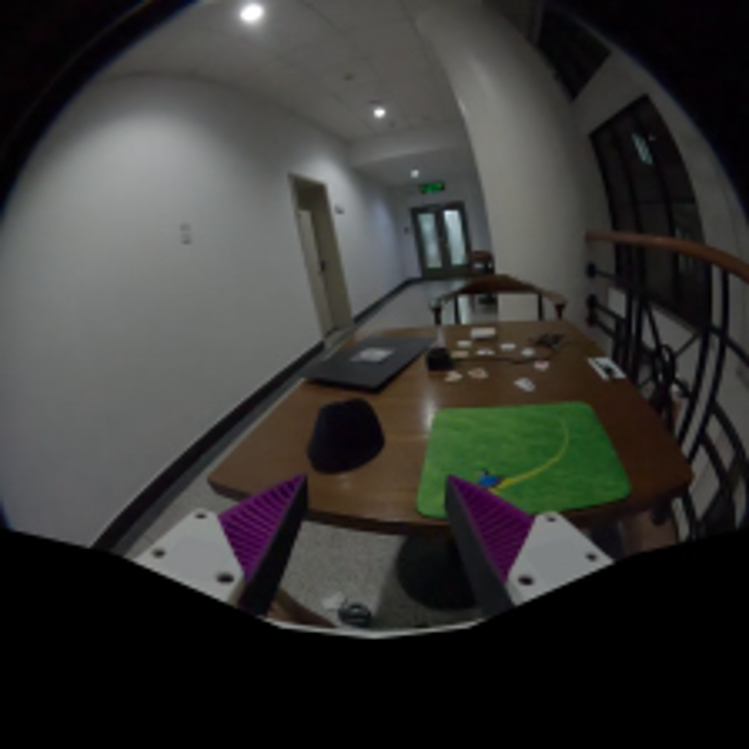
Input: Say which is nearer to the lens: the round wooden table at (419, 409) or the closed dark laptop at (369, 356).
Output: I'd say the round wooden table.
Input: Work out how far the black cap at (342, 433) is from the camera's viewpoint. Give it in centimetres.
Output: Estimated at 36.7 cm.
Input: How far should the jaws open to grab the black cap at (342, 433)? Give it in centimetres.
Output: My estimate is 9.4 cm.
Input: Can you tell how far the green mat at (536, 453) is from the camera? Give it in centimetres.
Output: About 31.5 cm.
